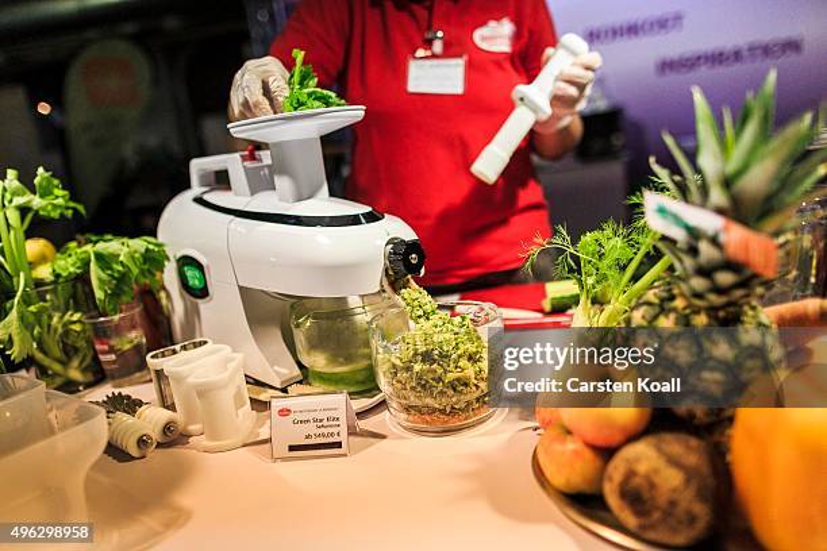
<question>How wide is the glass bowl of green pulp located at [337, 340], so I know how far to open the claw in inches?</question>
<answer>4.3</answer>
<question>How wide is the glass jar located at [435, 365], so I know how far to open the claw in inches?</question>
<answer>4.8</answer>
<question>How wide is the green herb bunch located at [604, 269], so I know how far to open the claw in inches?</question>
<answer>5.5</answer>
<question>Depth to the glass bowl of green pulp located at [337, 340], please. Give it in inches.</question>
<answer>40.6</answer>
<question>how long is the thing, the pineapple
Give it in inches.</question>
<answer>11.4</answer>
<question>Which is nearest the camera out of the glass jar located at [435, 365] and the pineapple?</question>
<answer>pineapple</answer>
